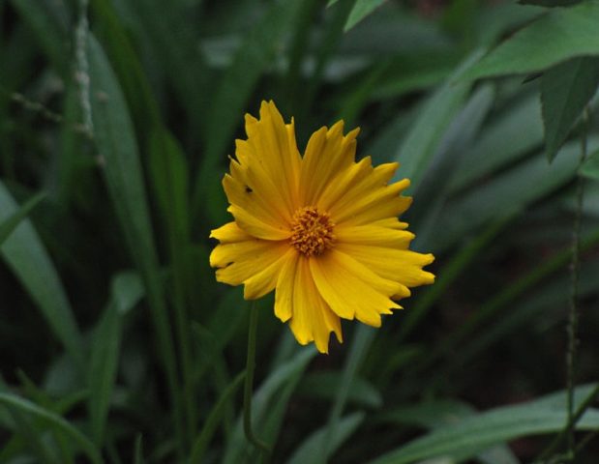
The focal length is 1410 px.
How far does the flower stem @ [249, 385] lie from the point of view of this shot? The distance from the camera to the flower stem @ [249, 385] is 0.306 meters.
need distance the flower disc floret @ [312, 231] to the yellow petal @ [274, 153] In the real scene, the flower disc floret @ [312, 231] and the yellow petal @ [274, 153] are separated by 0.021 meters, point to point.
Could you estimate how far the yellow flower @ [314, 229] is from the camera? The camera sees the yellow flower @ [314, 229] at a depth of 0.309 meters.
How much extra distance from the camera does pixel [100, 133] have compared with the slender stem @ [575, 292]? Compared with the slender stem @ [575, 292], pixel [100, 133] is farther from the lens by 0.073 meters.
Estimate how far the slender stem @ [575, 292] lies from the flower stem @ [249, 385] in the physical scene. The actual distance between the flower stem @ [249, 385] and the slender stem @ [575, 292] is close to 0.109 meters.
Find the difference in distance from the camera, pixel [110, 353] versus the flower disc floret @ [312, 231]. Subtracting the depth of the flower disc floret @ [312, 231] from that of pixel [110, 353] gives 0.114 meters.
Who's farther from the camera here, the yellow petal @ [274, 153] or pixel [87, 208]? Of the two, the yellow petal @ [274, 153] and pixel [87, 208], the farther is pixel [87, 208].
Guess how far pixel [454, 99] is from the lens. Looking through the camera, pixel [454, 99] is about 0.454 meters away.
